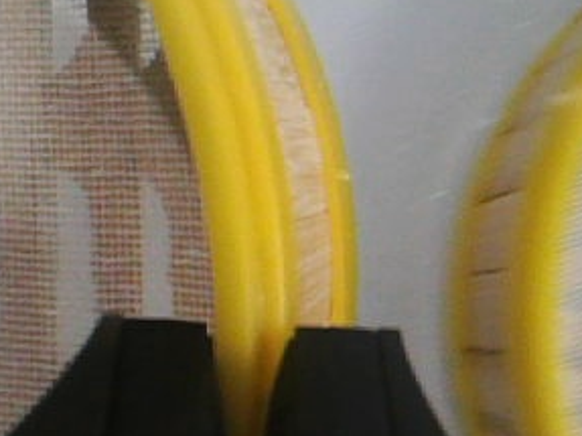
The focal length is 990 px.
From the lens, the spot at 497,181 is about 23.4 centimetres away.
Measured from the camera, the spot at 132,278 is 15.5 centimetres away.
From the camera's viewpoint, the farther of the spot at 278,256 and the spot at 337,282 is the spot at 337,282.
From the viewpoint of this photo, the spot at 37,432 is 9.0 centimetres away.
The range from the camera to the spot at 548,7 is 27.4 centimetres.
Looking through the camera, the spot at 317,313 is about 13.4 centimetres away.
The estimated distance from the spot at 317,313 to the spot at 278,256 is 1.9 centimetres.
Straight-line distance, the spot at 548,7 to the spot at 37,432: 22.0 centimetres.
